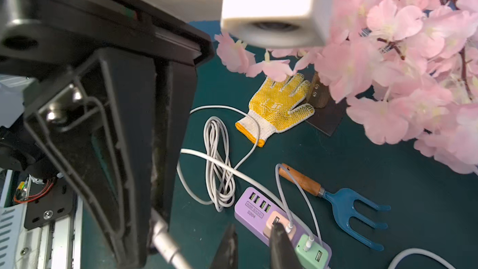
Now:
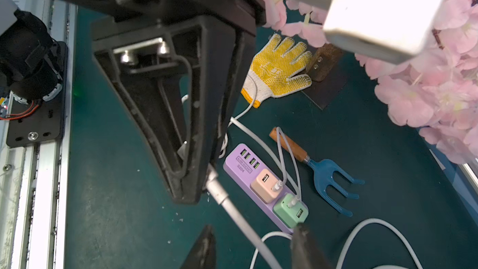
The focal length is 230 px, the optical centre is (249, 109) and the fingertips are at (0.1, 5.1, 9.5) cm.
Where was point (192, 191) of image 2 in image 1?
[134, 252]
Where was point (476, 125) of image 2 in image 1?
[456, 130]
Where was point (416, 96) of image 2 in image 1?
[388, 111]
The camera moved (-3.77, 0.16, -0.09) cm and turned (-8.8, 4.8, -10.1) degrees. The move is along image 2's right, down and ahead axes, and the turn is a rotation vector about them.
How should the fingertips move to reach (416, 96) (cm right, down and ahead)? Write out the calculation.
In image 1: (388, 111)
Lens distortion: small
Without the rotation = (388, 111) rotated by (8.8, -4.8, 10.1) degrees = (364, 98)
Parallax in x = 364 − 416 = -52 px
Pixels from centre = 364 − 249 = 115 px
Depth = (focal length × move right − pixels from centre × move ahead) ÷ parallax = (230 × (-3.77) − 115 × (-0.09)) ÷ (-52) = (-867.1 − (-10.35)) ÷ (-52) = -856.75 ÷ (-52) = 16.5 cm
Right of the camera = (x − centre x) × depth ÷ focal length = (416 − 249) × 16.5 ÷ 230 = 12.0 cm
Down from the camera = (y − centre y) × depth ÷ focal length = (96 − 109) × 16.5 ÷ 230 = -0.9 cm
Offset = (right, down, depth) − fingertips = (12.0, -0.9, 16.5) − (0.1, 5.1, 9.5) = (11.9, -6.0, 7.0) cm
Between the fingers? no
